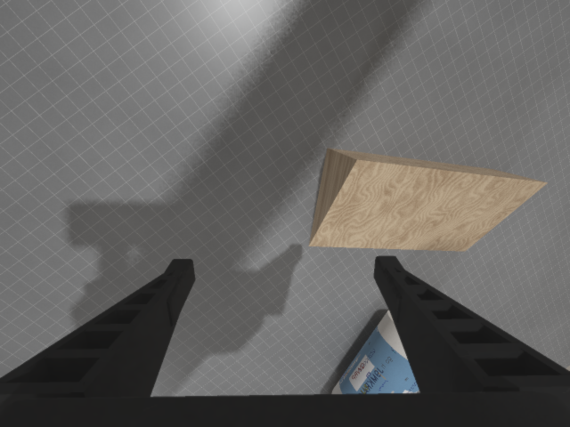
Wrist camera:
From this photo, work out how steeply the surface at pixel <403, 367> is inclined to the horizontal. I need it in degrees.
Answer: 35 degrees
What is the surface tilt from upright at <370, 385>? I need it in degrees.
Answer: 32 degrees
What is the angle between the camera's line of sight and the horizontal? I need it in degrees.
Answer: 65 degrees
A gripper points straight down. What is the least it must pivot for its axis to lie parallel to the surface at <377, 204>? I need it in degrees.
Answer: 59 degrees
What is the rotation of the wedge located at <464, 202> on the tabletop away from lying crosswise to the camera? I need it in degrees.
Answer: 9 degrees
